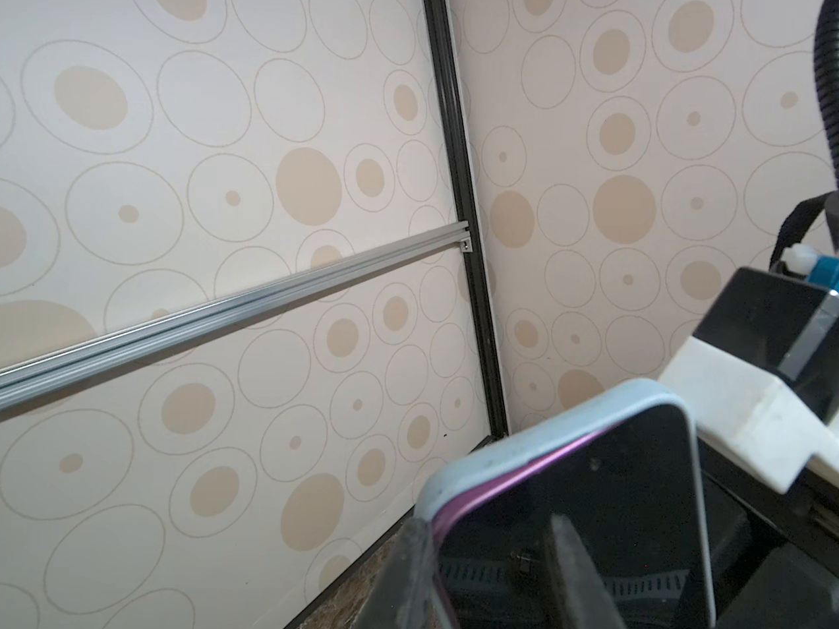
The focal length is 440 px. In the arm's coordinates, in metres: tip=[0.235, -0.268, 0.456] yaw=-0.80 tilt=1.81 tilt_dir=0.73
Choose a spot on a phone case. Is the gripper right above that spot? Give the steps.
Phone case: at (542, 436)
Spot straight below the gripper: (481, 543)
Error right in the image ≈ 0.017 m
Error up in the image ≈ 0.013 m
Image right, in the arm's axes = (cos(yaw), sin(yaw)) = (cos(-0.80), sin(-0.80)) = (0.697, -0.717)
Image up, in the arm's axes = (-sin(yaw), cos(yaw)) = (0.717, 0.697)
Move = error right * image right + error up * image up = 0.017 * (0.697, -0.717) + 0.013 * (0.717, 0.697) = (0.021, -0.003) m
New position = tip + move = (0.235, -0.268) + (0.021, -0.003) = (0.256, -0.271) m
Distance to move = sqrt(0.021^2 + (-0.003)^2) = 0.021 m
Lined up (within 0.02 m)? 0.021 >= 0.02, so no
